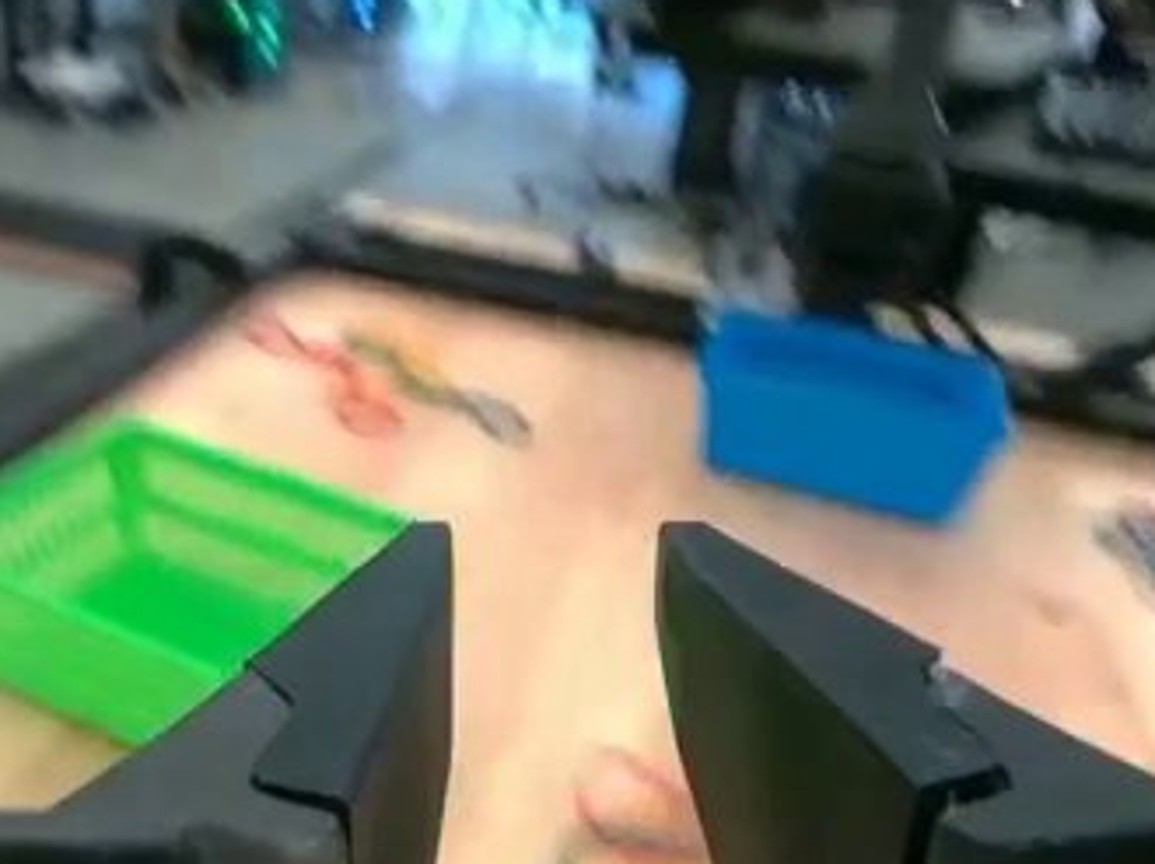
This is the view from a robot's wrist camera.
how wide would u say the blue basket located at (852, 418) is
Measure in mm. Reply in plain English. The blue basket located at (852, 418) is roughly 139 mm across.
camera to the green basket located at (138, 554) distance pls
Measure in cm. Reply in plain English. From the lens, the green basket located at (138, 554) is about 46.3 cm away.
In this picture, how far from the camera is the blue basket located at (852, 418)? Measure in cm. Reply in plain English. Measured from the camera, the blue basket located at (852, 418) is 55.3 cm away.
